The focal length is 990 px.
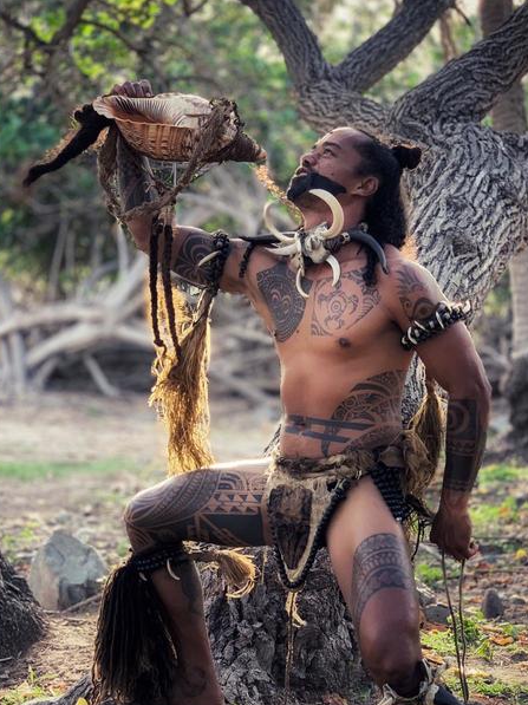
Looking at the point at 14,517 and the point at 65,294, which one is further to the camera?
the point at 65,294

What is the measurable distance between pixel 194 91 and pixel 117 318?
5071 mm

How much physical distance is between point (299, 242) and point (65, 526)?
4.57 metres

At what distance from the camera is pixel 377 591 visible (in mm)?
2850

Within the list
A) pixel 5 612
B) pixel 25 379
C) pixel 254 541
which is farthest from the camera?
pixel 25 379

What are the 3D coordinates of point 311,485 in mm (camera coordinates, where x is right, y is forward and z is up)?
(153, 3184, -432)

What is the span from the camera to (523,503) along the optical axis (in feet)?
24.9

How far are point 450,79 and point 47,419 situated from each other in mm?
10418

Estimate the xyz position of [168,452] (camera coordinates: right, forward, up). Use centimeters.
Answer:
(-36, 373, -38)

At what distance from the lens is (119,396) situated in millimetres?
17328

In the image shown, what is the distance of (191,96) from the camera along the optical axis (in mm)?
3522

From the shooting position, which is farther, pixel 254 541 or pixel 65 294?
pixel 65 294

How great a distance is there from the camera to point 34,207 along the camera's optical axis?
55.4 ft

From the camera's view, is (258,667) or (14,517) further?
(14,517)

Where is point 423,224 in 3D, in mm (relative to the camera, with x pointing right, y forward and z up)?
(778, 4842, 622)

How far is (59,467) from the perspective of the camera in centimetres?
1044

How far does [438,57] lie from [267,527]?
9803mm

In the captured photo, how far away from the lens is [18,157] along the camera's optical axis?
16.0m

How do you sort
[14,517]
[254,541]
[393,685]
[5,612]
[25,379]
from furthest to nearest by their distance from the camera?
1. [25,379]
2. [14,517]
3. [5,612]
4. [254,541]
5. [393,685]

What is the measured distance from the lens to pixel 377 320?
3207 millimetres

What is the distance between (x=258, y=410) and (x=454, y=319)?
1295 centimetres

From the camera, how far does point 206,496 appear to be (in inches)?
129

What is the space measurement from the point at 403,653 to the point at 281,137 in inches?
526
